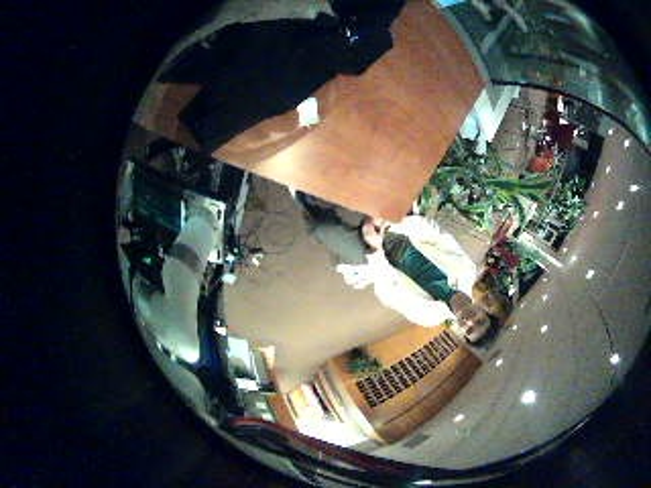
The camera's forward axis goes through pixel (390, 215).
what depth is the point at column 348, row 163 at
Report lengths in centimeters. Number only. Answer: 31.6
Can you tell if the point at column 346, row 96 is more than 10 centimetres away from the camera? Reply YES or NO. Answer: YES.
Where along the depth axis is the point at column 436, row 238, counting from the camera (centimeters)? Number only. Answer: 80.0
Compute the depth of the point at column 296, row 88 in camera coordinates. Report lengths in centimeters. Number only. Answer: 18.5
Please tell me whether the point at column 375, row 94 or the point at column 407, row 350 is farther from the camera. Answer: point at column 407, row 350
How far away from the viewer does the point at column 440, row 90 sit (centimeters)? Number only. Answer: 32.7
